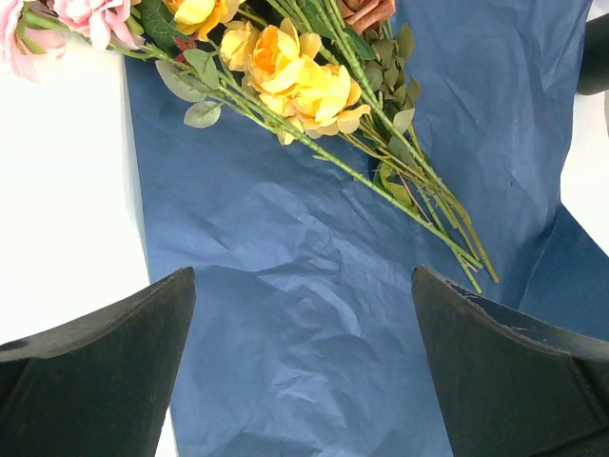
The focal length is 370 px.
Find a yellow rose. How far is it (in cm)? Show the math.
Pixel: (240, 38)
Edge pixels: (231, 69), (244, 21)
Size in pixels = sqrt((244 - 231)^2 + (69 - 21)^2) = 50 px
Actual size: about 3.5 cm
Distance from the camera = focal length * actual size / size in pixels = 370 * 3.5 / 50 = 25.9 cm
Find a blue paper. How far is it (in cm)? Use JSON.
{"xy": [305, 362], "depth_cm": 32.5}
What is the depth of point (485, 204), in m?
0.44
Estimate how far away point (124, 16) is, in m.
0.22
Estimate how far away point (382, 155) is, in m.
0.35
